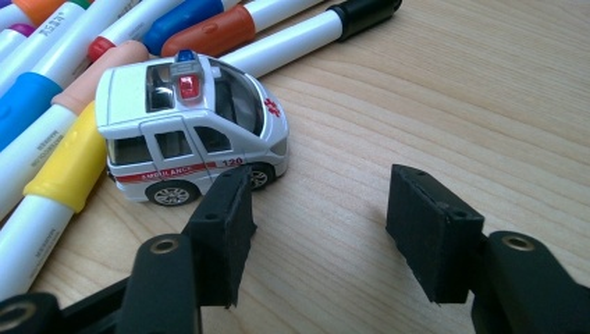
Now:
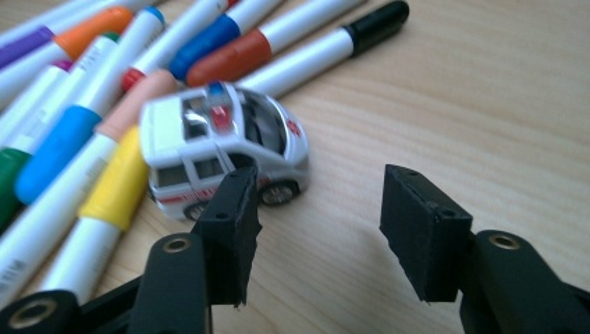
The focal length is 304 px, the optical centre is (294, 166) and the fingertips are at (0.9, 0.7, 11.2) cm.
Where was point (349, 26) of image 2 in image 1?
[339, 7]
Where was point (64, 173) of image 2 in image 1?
[11, 146]
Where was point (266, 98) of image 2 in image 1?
[244, 73]
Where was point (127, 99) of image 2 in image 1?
[91, 69]
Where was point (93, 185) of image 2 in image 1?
[44, 160]
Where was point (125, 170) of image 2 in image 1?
[83, 145]
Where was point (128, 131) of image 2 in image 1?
[90, 103]
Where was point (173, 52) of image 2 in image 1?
[147, 22]
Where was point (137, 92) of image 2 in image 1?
[102, 62]
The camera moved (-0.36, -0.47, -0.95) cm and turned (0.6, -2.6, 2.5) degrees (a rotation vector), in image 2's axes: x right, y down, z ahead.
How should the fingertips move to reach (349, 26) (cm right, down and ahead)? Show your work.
In image 1: (339, 7)
Lens distortion: small
Without the rotation = (339, 7) rotated by (-0.6, 2.6, -2.5) degrees = (346, 8)
Disparity in y = 8 - 26 = -18 px
Pixels from centre = 8 - 166 = -158 px
Depth = (focal length * move down - pixels from centre * move ahead) / disparity = (304 * (-0.47) - (-158) * (-0.95)) / (-18) = (-142.88 - 150.1) / (-18) = -292.98 / (-18) = 16.3 cm
Right of the camera = (x - centre x) * depth / focal length = (349 - 294) * 16.3 / 304 = 2.9 cm
Down from the camera = (y - centre y) * depth / focal length = (26 - 166) * 16.3 / 304 = -7.5 cm
Offset = (right, down, depth) - fingertips = (2.9, -7.5, 16.3) - (0.9, 0.7, 11.2) = (2.0, -8.2, 5.1) cm
Would the fingertips close on that exact spot? no
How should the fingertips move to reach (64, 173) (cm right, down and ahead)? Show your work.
In image 1: (11, 146)
Lens distortion: small
Without the rotation = (11, 146) rotated by (-0.6, 2.6, -2.5) degrees = (35, 161)
Disparity in x = 35 - 64 = -29 px
Pixels from centre = 35 - 294 = -259 px
Depth = (focal length * move right - pixels from centre * move ahead) / disparity = (304 * (-0.36) - (-259) * (-0.95)) / (-29) = (-109.44 - 246.05) / (-29) = -355.49 / (-29) = 12.3 cm
Right of the camera = (x - centre x) * depth / focal length = (64 - 294) * 12.3 / 304 = -9.3 cm
Down from the camera = (y - centre y) * depth / focal length = (173 - 166) * 12.3 / 304 = 0.3 cm
Offset = (right, down, depth) - fingertips = (-9.3, 0.3, 12.3) - (0.9, 0.7, 11.2) = (-10.2, -0.4, 1.1) cm
Would the fingertips close on that exact spot? no
